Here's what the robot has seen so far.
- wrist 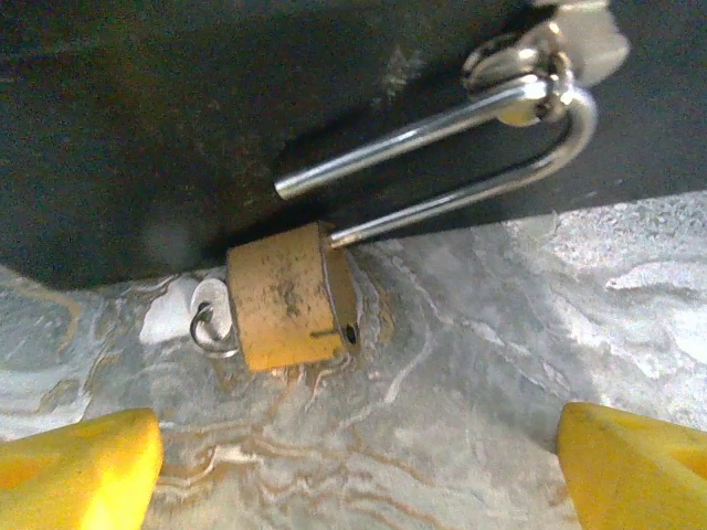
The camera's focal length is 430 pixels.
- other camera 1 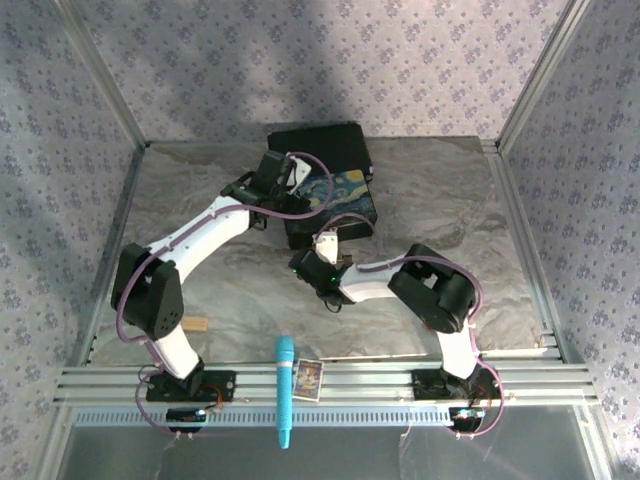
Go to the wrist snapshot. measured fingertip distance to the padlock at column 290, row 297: 0.032 m
